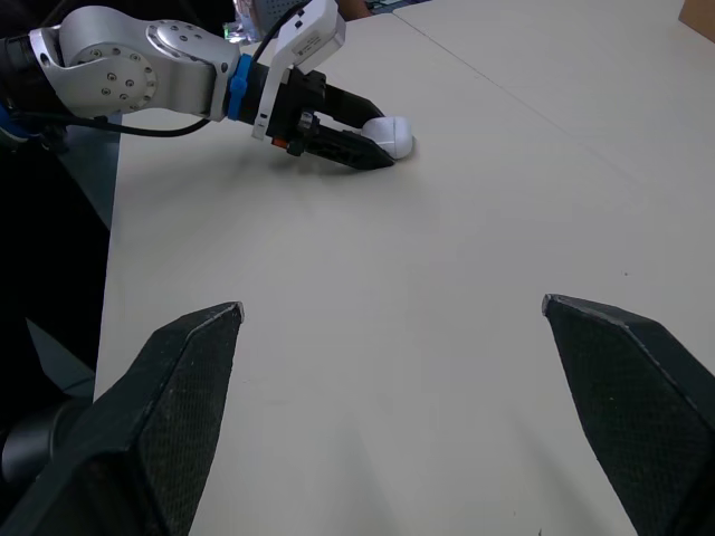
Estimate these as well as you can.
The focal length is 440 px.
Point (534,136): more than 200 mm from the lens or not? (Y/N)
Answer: Y
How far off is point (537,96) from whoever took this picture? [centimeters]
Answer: About 44 cm.
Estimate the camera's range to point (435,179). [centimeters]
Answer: 37 cm.
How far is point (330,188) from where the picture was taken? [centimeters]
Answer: Point (330,188) sits about 38 cm away.
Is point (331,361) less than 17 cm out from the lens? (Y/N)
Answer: N
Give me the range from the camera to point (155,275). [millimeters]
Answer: It's roughly 326 mm from the lens.
